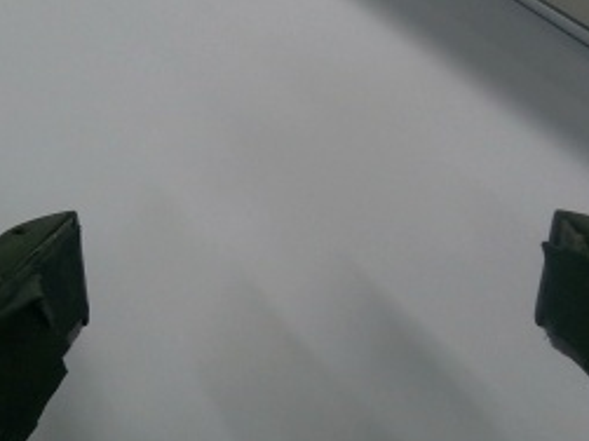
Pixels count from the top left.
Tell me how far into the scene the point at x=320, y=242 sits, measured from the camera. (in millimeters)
147 millimeters.
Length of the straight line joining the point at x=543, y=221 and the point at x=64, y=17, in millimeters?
177 millimeters.
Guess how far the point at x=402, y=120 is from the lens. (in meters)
0.169 meters.
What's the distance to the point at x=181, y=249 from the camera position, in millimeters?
143 millimeters.
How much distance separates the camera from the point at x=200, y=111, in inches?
6.5 inches.
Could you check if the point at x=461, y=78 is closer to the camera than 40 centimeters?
Yes.
